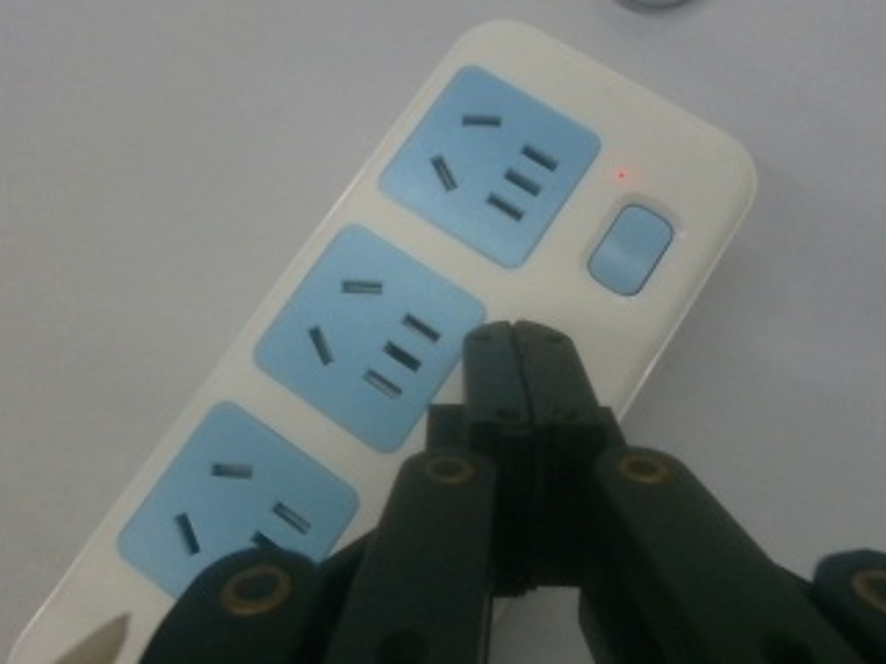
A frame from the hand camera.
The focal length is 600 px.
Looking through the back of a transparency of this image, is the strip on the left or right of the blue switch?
right

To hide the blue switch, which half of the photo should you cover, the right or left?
right

